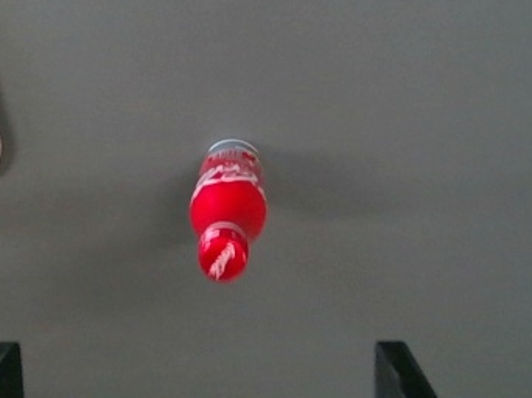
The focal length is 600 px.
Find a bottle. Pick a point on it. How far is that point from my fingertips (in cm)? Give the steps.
Where the fingertips would meet: at (191, 353), depth ~ 15.5 cm
Bottle: at (227, 209), depth ~ 35.3 cm
Ahead = object depth - fingertip depth = 35.3 - 15.5 = 19.8 cm
Right of the fingertips ~ 0.9 cm
Down from the fingertips ~ -1.7 cm
Straight-line distance = sqrt(ahead**2 + right**2 + down**2) = sqrt(19.8**2 + 0.9**2 + (-1.7)**2) = 19.9 cm
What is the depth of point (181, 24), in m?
0.462
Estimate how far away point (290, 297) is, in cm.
51.4
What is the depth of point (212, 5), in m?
0.459
